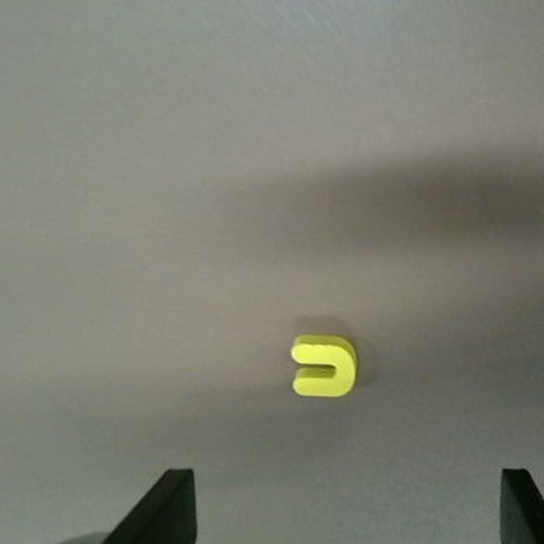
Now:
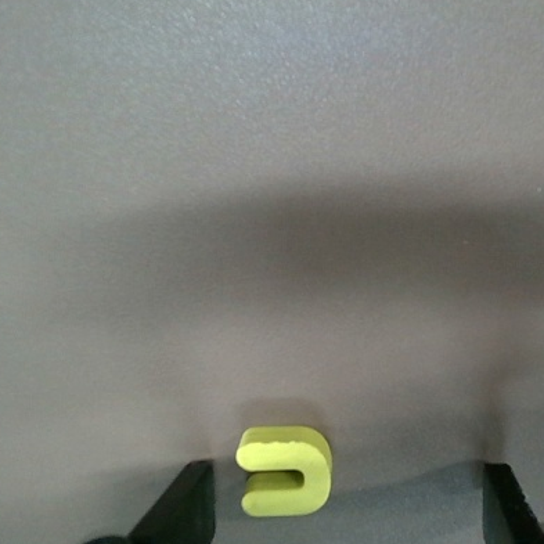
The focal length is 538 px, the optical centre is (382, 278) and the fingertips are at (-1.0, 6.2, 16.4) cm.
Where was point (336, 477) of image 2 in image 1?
[359, 373]
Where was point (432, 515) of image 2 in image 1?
[425, 407]
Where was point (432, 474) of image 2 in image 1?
[427, 375]
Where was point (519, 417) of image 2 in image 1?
[492, 341]
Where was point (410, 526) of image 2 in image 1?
[409, 413]
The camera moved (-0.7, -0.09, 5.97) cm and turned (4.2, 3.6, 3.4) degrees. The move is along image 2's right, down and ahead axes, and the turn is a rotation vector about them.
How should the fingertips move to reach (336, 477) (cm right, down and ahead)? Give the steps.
Match in image 1: (359, 373)
Lens distortion: small
Without the rotation = (359, 373) rotated by (-4.2, -3.6, -3.4) degrees = (331, 417)
Parallax in y = 417 − 477 = -60 px
Pixels from centre = 417 − 278 = 139 px
Depth = (focal length × move down − pixels from centre × move ahead) ÷ parallax = (538 × (-0.09) − 139 × 5.97) ÷ (-60) = (-48.42 − 829.83) ÷ (-60) = -878.25 ÷ (-60) = 14.6 cm
Right of the camera = (x − centre x) × depth ÷ focal length = (336 − 382) × 14.6 ÷ 538 = -1.2 cm
Down from the camera = (y − centre y) × depth ÷ focal length = (477 − 278) × 14.6 ÷ 538 = 5.4 cm
From the fingertips = (right, down, depth) − fingertips = (-1.2, 5.4, 14.6) − (-1.0, 6.2, 16.4) = (-0.2, -0.8, -1.8) cm
Would closing now pinch that exact spot? yes
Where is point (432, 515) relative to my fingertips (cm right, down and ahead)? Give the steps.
Match in image 1: (425, 407)
Lens distortion: small
Without the rotation = (425, 407) rotated by (-4.2, -3.6, -3.4) degrees = (401, 447)
Parallax in y = 447 − 515 = -68 px
Pixels from centre = 447 − 278 = 169 px
Depth = (focal length × move down − pixels from centre × move ahead) ÷ parallax = (538 × (-0.09) − 169 × 5.97) ÷ (-68) = (-48.42 − 1008.93) ÷ (-68) = -1057.35 ÷ (-68) = 15.5 cm
Right of the camera = (x − centre x) × depth ÷ focal length = (432 − 382) × 15.5 ÷ 538 = 1.4 cm
Down from the camera = (y − centre y) × depth ÷ focal length = (515 − 278) × 15.5 ÷ 538 = 6.8 cm
From the fingertips = (right, down, depth) − fingertips = (1.4, 6.8, 15.5) − (-1.0, 6.2, 16.4) = (2.4, 0.6, -0.9) cm
Would closing now pinch that exact spot? maybe
